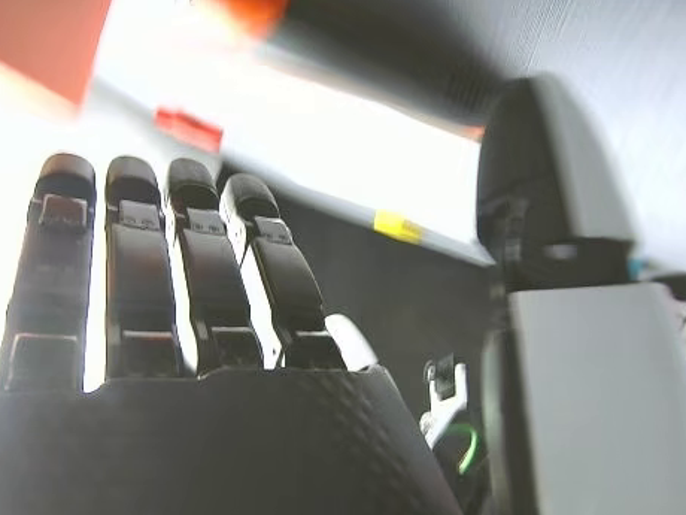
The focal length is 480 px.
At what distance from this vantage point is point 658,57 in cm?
13.6

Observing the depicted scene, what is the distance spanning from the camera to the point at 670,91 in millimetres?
149

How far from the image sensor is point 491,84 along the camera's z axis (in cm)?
18.3

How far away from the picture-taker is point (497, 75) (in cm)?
17.6
